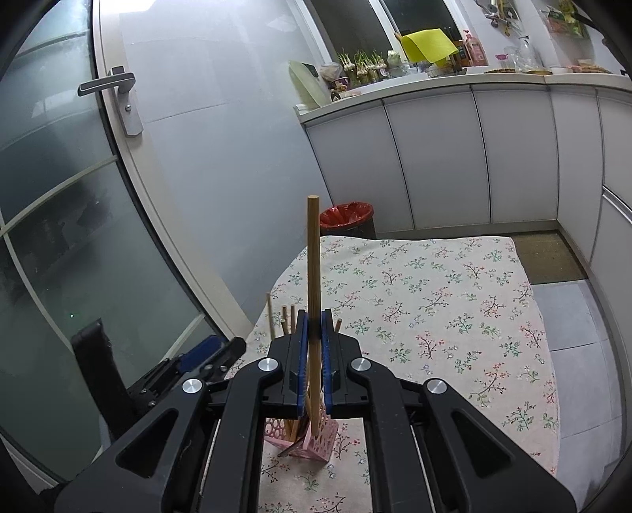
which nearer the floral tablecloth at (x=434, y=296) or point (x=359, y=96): The floral tablecloth at (x=434, y=296).
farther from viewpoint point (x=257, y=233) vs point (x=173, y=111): Point (x=257, y=233).
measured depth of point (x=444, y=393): 6.1 cm.
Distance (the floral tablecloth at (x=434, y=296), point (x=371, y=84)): 143.7 cm.
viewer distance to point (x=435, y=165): 91.6 cm.
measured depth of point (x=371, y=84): 124.7 cm.
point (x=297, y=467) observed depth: 25.7 cm.
